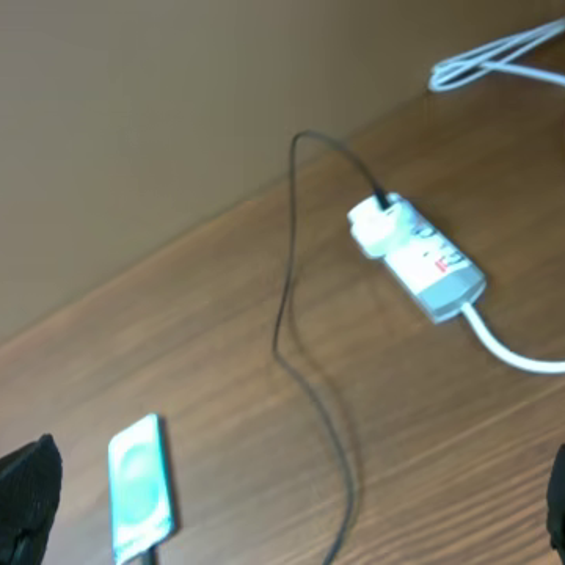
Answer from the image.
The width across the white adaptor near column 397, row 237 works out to 7.1 centimetres.
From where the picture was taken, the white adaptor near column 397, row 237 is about 55.8 centimetres away.
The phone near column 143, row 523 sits 50.1 centimetres from the camera.
